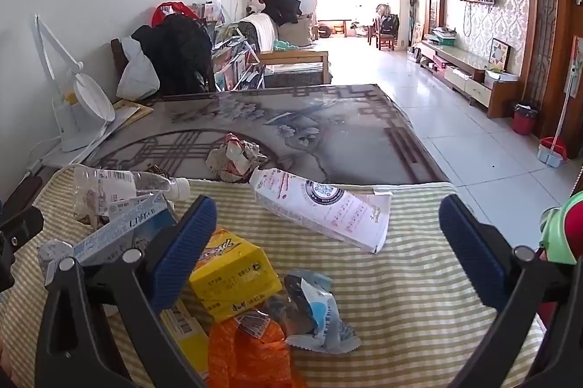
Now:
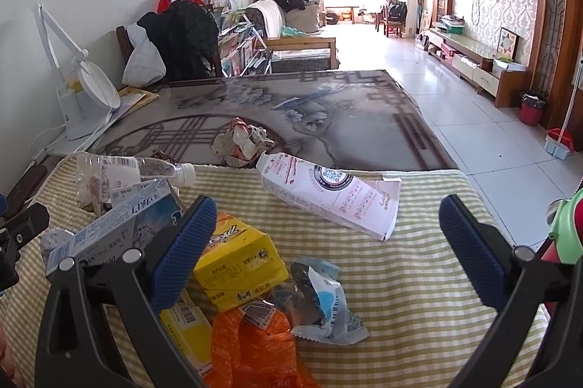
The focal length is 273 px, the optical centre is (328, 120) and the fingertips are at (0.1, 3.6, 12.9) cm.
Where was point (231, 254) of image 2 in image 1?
[226, 266]
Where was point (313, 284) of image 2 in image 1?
[305, 295]
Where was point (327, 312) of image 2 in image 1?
[320, 322]
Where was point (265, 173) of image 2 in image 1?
[258, 188]
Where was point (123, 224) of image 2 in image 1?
[121, 237]
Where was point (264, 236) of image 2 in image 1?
[258, 249]
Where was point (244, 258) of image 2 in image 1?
[238, 270]
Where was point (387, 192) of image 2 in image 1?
[377, 206]
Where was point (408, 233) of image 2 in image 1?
[399, 245]
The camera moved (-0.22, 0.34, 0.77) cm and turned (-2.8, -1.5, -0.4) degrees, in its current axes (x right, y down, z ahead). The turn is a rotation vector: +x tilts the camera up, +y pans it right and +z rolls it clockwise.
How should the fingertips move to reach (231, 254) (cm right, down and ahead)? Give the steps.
In image 1: (226, 266)
Lens distortion: too large to triangulate
Depth ≈ 14.4 cm
Right of the camera ≈ -5.9 cm
Down from the camera ≈ 8.2 cm
From the fingertips = (right, down, depth) − fingertips = (-5.9, 8.2, 14.4) − (0.1, 3.6, 12.9) = (-6.0, 4.6, 1.5) cm
Would closing now pinch that exact spot? no
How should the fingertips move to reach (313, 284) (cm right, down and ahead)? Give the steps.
In image 1: (305, 295)
Lens distortion: too large to triangulate
Depth ≈ 17.1 cm
Right of the camera ≈ -1.1 cm
Down from the camera ≈ 11.9 cm
From the fingertips = (right, down, depth) − fingertips = (-1.1, 11.9, 17.1) − (0.1, 3.6, 12.9) = (-1.2, 8.3, 4.2) cm
Would closing now pinch that exact spot? no
